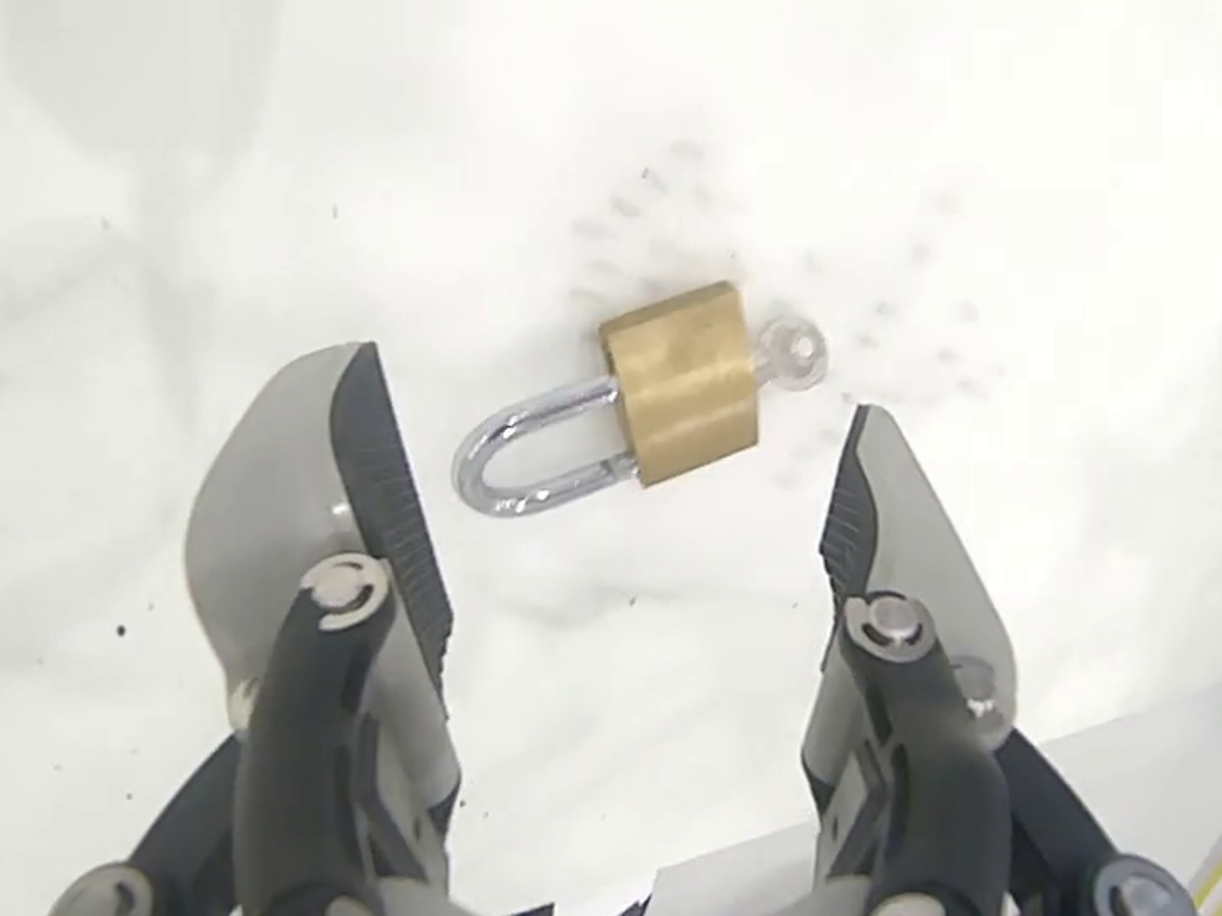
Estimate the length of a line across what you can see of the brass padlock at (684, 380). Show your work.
True size ≈ 10.0 cm
Edges: (453, 470), (817, 330)
Size in pixels = √((817 − 453)² + (470 − 330)²) = 390 px
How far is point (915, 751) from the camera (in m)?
0.07
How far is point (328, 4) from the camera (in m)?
0.14
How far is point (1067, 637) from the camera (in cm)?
36.3
